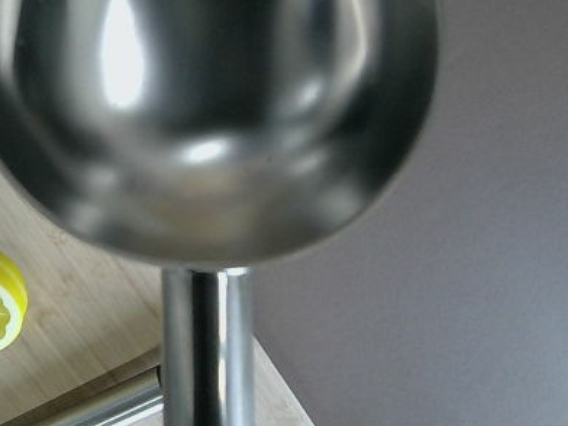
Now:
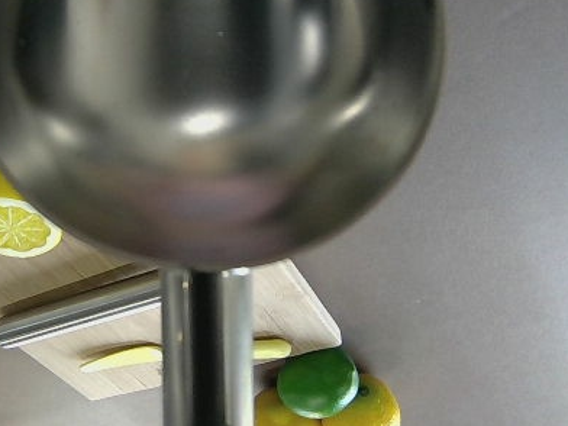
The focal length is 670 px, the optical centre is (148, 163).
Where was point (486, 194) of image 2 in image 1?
[479, 277]
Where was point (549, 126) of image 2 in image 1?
[525, 187]
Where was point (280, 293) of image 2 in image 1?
[273, 416]
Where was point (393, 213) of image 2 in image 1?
[384, 306]
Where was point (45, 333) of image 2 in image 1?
out of view
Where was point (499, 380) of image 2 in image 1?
out of view
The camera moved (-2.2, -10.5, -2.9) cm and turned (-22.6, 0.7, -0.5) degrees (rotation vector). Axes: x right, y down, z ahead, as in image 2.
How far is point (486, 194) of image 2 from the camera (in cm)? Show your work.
Match in image 1: (479, 277)
Lens distortion: small
With the camera's turn undone = (479, 277) rotated by (22.6, -0.7, 0.5) degrees = (472, 12)
Parallax in y = 12 − 194 = -182 px
Pixels from centre = 12 − 163 = -151 px
Depth = (focal length × move down − pixels from centre × move ahead) / parallax = (670 × (-10.5) − (-151) × (-2.9)) / (-182) = (-7035 − 437.9) / (-182) = -7472.9 / (-182) = 41.1 cm
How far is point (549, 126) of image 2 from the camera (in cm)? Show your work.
Match in image 1: (525, 187)
Lens distortion: small
With the camera's turn undone = (525, 187) rotated by (22.6, -0.7, 0.5) degrees = (540, -84)
Parallax in y = -84 − 126 = -210 px
Pixels from centre = -84 − 163 = -247 px
Depth = (focal length × move down − pixels from centre × move ahead) / parallax = (670 × (-10.5) − (-247) × (-2.9)) / (-210) = (-7035 − 716.3) / (-210) = -7751.3 / (-210) = 36.9 cm
